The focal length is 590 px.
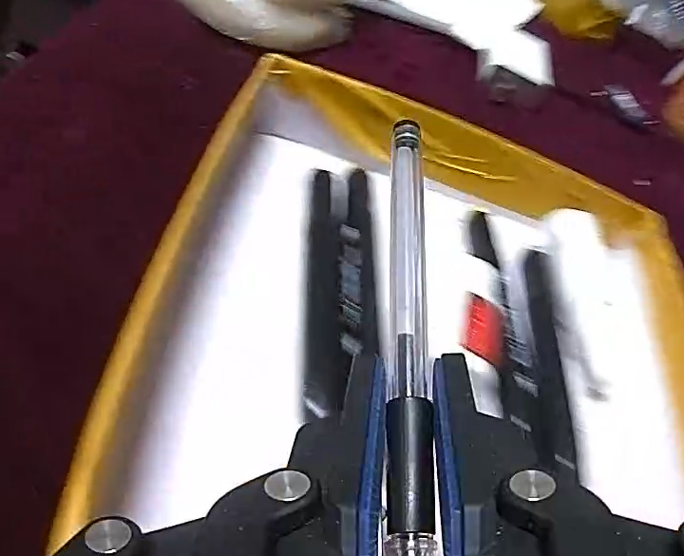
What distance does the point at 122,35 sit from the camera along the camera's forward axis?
0.912ft

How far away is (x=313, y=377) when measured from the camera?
0.19m

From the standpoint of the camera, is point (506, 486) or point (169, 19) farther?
point (169, 19)

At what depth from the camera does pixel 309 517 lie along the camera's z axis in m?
0.08

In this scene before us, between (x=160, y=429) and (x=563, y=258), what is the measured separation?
19.7 cm

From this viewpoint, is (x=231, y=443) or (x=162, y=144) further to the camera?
(x=162, y=144)

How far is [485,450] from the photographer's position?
93mm

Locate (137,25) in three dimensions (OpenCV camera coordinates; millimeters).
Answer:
(-116, -135, 288)

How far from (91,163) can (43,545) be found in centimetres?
14.9

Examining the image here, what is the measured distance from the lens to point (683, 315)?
24.8 centimetres

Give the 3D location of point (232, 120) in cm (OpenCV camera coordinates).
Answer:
(-4.3, -5.9, 21.5)

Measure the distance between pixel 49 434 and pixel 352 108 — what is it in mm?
191

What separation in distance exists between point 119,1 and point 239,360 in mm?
232

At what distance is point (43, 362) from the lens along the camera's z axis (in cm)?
16.9

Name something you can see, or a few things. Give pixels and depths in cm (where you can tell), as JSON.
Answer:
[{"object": "clear pen", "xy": [408, 320]}, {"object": "shallow gold-rimmed tray", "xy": [683, 320], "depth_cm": 24.7}]

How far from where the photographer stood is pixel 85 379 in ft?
0.56

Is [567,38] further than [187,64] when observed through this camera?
Yes

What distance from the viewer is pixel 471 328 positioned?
7.90 inches
